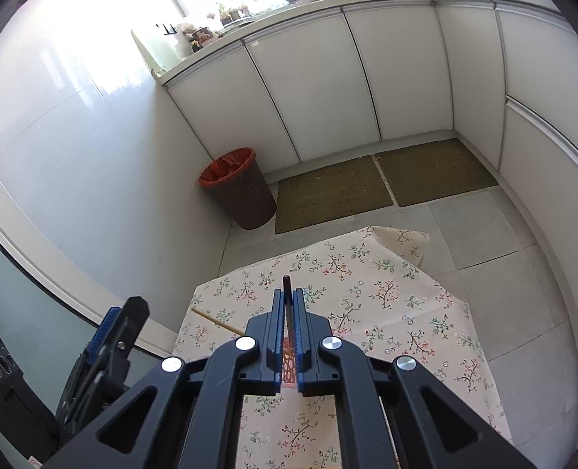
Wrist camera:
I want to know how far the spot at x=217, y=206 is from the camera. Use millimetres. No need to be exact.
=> 1077 millimetres.
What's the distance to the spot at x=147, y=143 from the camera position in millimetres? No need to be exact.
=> 696 millimetres.
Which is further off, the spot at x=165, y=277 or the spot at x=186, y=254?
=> The spot at x=186, y=254.
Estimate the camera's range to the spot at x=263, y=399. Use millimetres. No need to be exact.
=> 339 millimetres.
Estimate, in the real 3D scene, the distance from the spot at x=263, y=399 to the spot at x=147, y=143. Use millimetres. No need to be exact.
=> 853 millimetres.
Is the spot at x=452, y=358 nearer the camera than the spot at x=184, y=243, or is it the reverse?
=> The spot at x=452, y=358.
